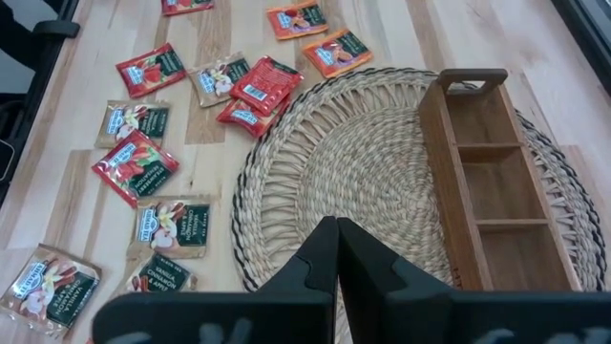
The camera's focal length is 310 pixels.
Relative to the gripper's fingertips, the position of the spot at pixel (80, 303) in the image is lower.
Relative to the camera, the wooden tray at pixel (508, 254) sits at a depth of 296 mm.
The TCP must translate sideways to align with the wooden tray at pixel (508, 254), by 183 mm to the right.
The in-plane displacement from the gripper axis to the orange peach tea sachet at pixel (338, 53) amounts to 31 mm to the right and 63 mm up.
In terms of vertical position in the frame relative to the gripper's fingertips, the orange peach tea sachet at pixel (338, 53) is further up.
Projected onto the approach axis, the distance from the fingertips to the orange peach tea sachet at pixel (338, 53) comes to 355 mm.
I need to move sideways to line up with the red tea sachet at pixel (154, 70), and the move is 209 mm to the left.
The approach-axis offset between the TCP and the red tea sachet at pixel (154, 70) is 325 mm.
